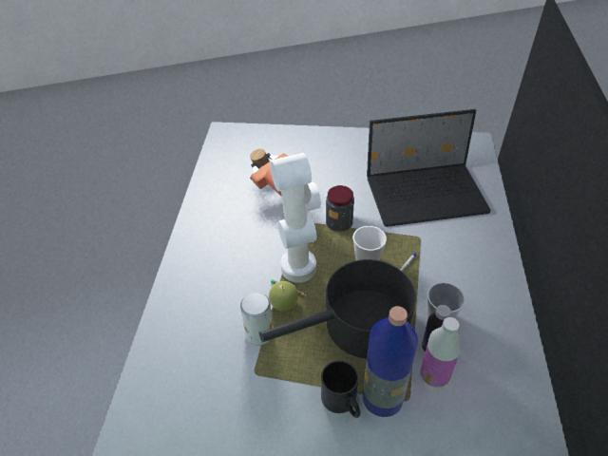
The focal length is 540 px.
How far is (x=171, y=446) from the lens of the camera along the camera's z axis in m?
1.09

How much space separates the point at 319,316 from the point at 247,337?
195mm

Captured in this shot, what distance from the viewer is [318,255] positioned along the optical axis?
1.44 metres

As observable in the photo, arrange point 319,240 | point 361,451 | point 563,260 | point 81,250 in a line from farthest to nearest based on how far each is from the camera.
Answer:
point 81,250
point 319,240
point 563,260
point 361,451

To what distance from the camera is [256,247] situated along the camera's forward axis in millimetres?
1461

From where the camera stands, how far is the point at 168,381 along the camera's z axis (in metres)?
1.19

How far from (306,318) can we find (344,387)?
0.571 ft

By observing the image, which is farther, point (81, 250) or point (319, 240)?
point (81, 250)

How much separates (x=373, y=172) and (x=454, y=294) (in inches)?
19.95

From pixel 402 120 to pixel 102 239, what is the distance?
61.08 inches

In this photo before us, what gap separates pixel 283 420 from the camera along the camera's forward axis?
1126 mm

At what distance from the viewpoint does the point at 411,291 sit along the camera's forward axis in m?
1.22

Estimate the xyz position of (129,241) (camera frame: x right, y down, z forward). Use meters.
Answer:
(-0.787, 0.062, 2.437)

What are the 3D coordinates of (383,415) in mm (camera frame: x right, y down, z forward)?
(165, 389, 1120)

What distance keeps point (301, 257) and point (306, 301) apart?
10.9cm

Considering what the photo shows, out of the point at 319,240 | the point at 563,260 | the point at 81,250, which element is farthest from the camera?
the point at 81,250

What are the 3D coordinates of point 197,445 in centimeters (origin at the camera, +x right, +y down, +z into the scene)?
(-21.6, 44.0, 109.3)

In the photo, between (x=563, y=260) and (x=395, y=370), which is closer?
(x=395, y=370)

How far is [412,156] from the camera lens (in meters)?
1.61

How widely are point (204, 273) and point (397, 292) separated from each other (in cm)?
49.5

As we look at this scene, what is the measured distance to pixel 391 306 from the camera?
131.3 cm

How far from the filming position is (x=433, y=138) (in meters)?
1.58
